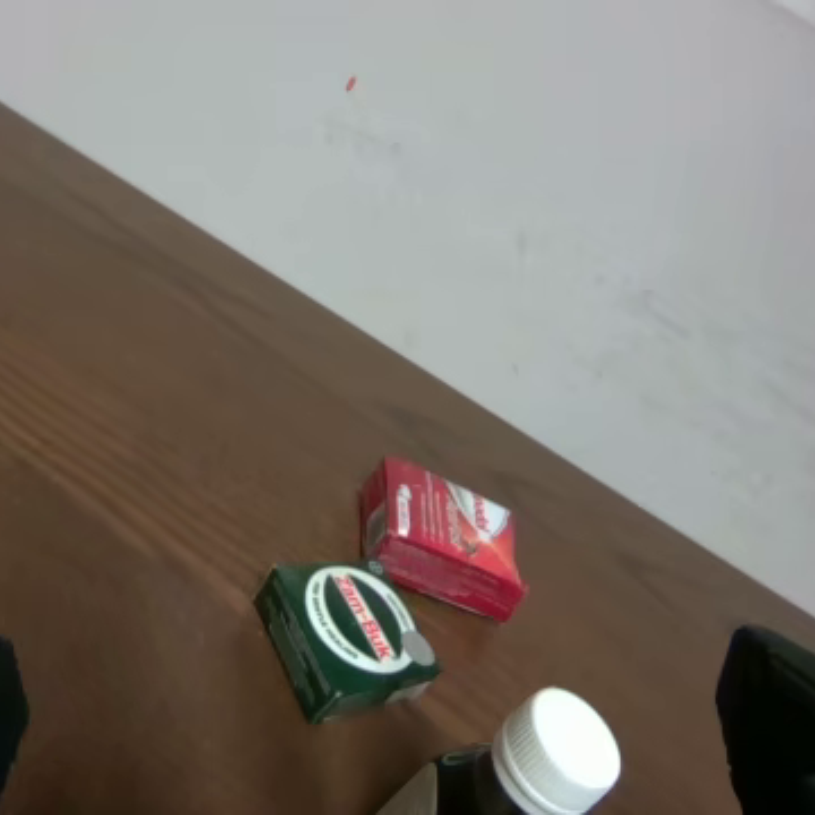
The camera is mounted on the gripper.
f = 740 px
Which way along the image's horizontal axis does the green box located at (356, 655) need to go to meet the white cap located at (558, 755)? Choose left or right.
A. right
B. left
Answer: A
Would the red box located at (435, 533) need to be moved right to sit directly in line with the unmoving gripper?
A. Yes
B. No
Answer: B
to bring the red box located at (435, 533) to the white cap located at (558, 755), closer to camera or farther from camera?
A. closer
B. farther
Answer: A
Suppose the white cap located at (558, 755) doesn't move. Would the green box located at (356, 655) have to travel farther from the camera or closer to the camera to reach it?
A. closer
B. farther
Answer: A
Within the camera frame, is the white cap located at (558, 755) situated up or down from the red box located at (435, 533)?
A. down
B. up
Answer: A
